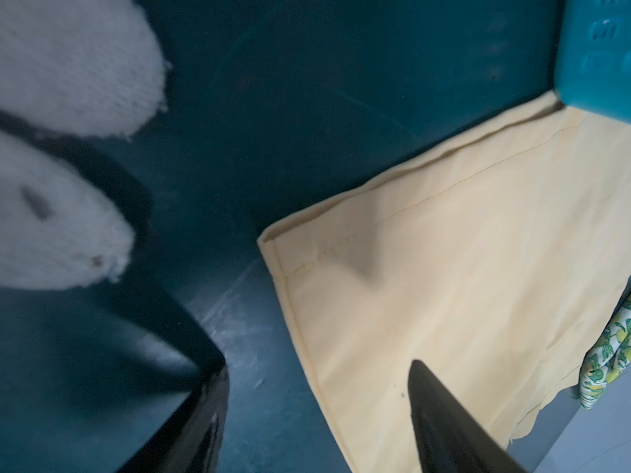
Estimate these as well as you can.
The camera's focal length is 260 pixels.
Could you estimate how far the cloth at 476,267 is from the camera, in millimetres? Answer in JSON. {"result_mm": 145}
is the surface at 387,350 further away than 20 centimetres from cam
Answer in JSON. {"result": false}
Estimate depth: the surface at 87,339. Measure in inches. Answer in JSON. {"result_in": 2.8}
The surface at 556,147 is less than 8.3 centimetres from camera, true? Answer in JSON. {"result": false}
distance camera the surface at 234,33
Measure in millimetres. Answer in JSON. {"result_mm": 62}
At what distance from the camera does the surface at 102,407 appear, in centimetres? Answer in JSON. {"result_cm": 8.0}
